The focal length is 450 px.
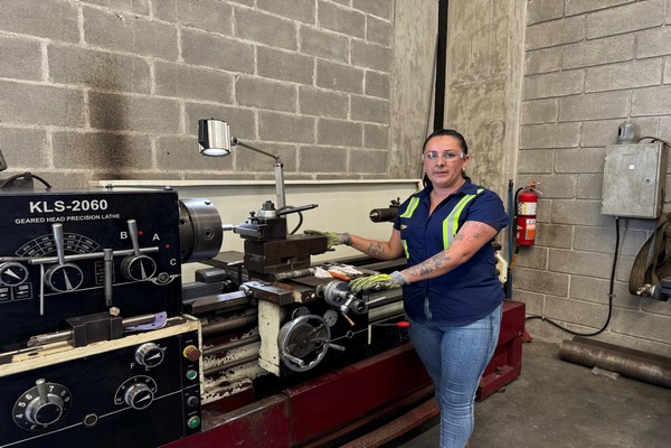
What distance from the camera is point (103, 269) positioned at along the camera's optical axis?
86 cm

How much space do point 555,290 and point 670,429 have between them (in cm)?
96

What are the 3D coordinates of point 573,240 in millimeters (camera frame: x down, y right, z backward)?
(94, 1377, -2590)

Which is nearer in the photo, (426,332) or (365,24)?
(426,332)

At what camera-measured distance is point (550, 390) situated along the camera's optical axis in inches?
85.4

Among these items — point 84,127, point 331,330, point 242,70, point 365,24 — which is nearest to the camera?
point 331,330

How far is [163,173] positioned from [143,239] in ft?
3.20

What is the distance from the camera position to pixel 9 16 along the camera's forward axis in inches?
56.4

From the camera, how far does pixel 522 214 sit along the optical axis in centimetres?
264

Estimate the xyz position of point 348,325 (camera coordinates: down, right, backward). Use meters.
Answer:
(0.31, 0.04, -1.36)

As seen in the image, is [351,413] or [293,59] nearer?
[351,413]

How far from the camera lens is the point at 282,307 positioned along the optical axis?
118 cm

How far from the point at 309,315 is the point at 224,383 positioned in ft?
0.98

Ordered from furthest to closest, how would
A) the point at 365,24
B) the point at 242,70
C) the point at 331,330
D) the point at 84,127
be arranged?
the point at 365,24 → the point at 242,70 → the point at 84,127 → the point at 331,330

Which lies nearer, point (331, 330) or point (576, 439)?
point (331, 330)

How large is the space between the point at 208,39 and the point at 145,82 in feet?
1.07

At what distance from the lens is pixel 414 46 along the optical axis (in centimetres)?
266

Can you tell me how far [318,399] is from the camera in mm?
1289

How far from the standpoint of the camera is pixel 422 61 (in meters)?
2.73

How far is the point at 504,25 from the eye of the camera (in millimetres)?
2627

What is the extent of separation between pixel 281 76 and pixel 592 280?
2040 mm

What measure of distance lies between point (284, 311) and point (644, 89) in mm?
2236

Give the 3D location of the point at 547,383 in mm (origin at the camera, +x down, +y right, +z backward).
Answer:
(798, 1061, -2236)
